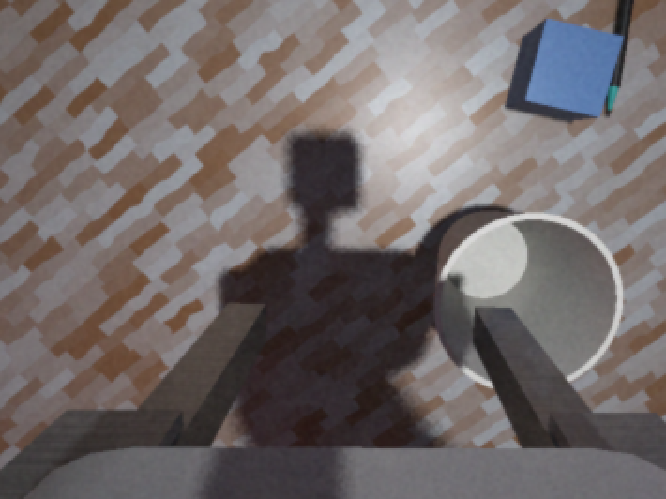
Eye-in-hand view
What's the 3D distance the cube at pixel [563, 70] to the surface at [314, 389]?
10.5 inches
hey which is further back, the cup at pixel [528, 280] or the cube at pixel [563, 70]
the cup
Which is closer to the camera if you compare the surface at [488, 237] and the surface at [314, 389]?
the surface at [488, 237]
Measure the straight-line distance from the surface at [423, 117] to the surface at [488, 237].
3.6 inches
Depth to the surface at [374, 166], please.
11.6 inches
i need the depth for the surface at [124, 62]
11.7 inches
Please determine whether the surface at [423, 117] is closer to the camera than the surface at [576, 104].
no
